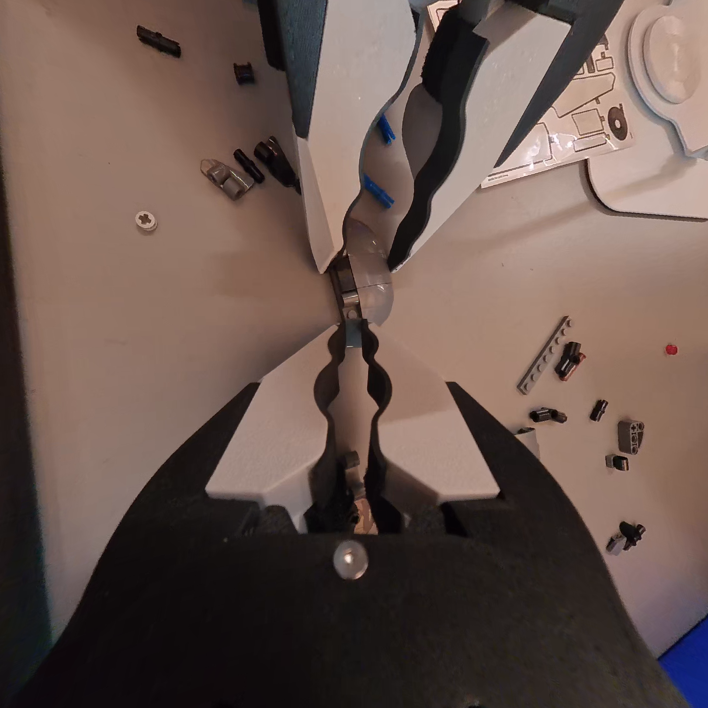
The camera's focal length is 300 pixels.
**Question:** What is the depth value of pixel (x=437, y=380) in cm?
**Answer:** about 9.6 cm

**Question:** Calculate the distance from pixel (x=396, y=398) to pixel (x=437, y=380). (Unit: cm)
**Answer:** about 1.7 cm

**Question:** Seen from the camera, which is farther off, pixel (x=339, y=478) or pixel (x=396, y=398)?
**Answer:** pixel (x=339, y=478)

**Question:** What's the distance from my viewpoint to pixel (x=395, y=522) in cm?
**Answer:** about 16.7 cm

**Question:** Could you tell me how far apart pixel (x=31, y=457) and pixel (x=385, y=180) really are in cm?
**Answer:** about 21.2 cm

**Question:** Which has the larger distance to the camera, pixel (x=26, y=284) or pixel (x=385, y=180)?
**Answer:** pixel (x=385, y=180)

